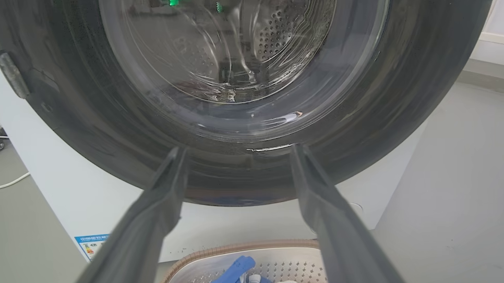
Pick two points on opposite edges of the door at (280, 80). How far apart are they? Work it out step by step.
Actual span ≈ 47.6 cm
Edges: (13, 80), (455, 80)
Span in the image = 455 - 13 = 442 px
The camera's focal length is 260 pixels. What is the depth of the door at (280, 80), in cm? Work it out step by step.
Depth = focal length × actual span / span in the image = 260 × 47.6 / 442 = 28.0 cm
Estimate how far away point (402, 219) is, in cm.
64.1
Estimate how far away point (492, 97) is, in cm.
118.9
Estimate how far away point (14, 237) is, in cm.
59.5
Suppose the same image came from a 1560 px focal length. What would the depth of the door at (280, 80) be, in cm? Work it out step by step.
Depth = focal length × actual span / span in the image = 1560 × 47.6 / 442 = 168.0 cm
